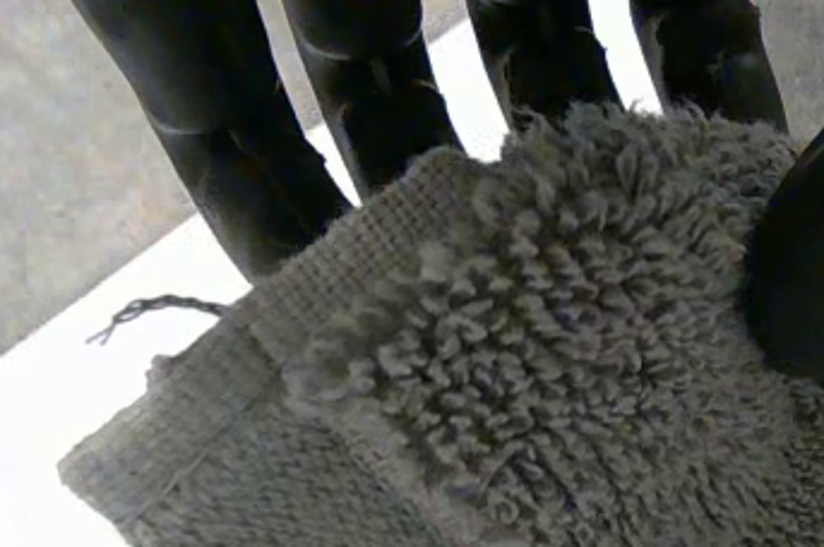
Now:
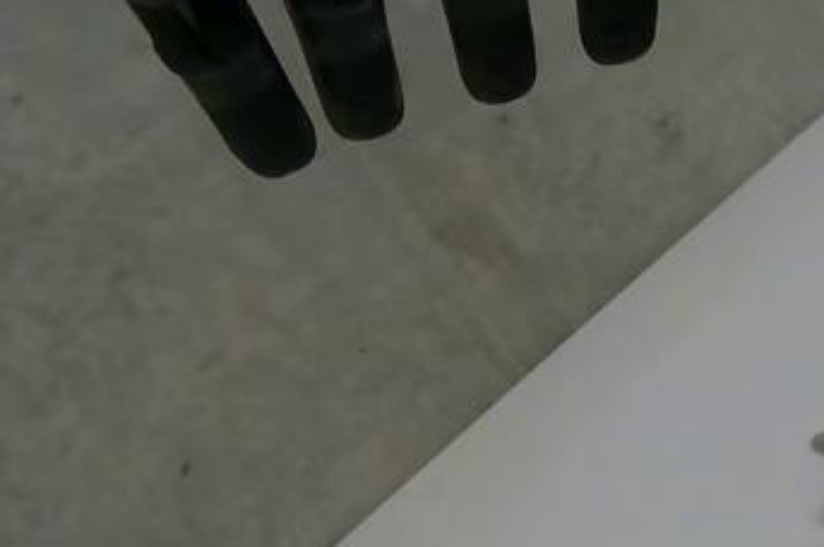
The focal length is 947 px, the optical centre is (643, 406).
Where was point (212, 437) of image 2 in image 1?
out of view
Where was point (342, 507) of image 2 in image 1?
[98, 254]
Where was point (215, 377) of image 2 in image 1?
out of view
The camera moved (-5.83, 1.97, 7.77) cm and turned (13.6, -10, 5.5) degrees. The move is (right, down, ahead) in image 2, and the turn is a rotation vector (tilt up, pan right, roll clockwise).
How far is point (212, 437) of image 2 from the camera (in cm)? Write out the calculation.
In image 1: out of view, so can't triangulate
Depth by eye: about 58.5 cm
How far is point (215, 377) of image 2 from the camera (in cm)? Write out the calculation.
In image 1: out of view, so can't triangulate
Depth by eye: about 58.3 cm
